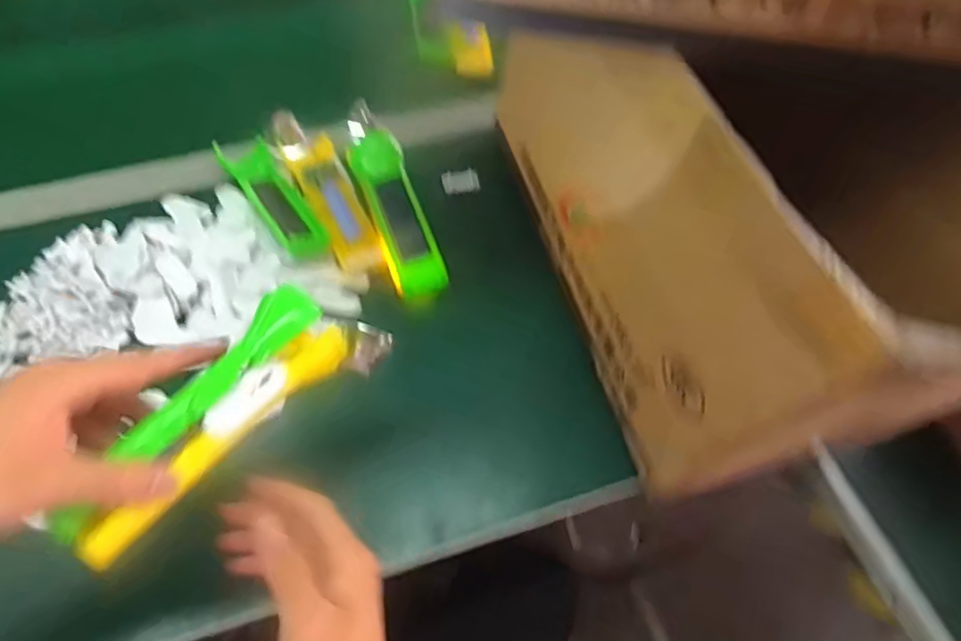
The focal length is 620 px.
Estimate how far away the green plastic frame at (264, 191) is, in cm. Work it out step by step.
Endpoints: (216, 142), (302, 261)
Actual span ≈ 13.8 cm
Apparent span = √((302 − 216)² + (261 − 142)²) = 147 px
Depth = focal length × actual span / apparent span = 620 × 13.8 / 147 = 58.2 cm
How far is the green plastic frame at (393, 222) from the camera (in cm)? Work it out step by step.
Endpoints: (366, 131), (428, 295)
Actual span ≈ 16.0 cm
Apparent span = √((428 − 366)² + (295 − 131)²) = 175 px
Depth = focal length × actual span / apparent span = 620 × 16.0 / 175 = 56.7 cm
